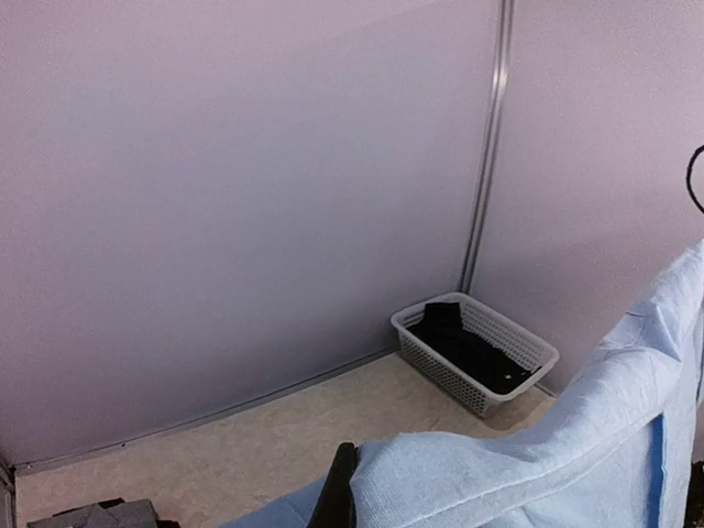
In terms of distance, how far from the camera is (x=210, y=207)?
564 millimetres

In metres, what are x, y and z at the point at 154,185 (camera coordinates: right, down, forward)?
(-0.283, -0.113, 0.498)

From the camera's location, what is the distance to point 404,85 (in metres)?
0.68

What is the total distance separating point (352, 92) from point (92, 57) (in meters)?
0.42

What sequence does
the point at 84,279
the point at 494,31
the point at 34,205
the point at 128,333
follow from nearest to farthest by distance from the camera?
the point at 34,205, the point at 84,279, the point at 128,333, the point at 494,31

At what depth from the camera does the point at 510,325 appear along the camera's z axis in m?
0.89

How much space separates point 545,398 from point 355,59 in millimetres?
825

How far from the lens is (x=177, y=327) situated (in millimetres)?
605

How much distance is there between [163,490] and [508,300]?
889 millimetres

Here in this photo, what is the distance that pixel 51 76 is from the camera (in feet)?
1.14

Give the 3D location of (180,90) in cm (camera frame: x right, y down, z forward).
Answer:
(-23.8, -24.0, 46.5)

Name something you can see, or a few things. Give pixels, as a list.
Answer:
- white mesh basket (435, 363)
- blue cloth (550, 462)

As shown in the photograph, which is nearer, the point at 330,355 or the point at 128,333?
the point at 128,333

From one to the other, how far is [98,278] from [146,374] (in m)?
0.20

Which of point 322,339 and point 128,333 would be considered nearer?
point 128,333

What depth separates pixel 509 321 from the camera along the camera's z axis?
2.959 feet

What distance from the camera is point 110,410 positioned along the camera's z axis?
0.58 metres

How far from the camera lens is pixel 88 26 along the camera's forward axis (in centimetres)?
34.9
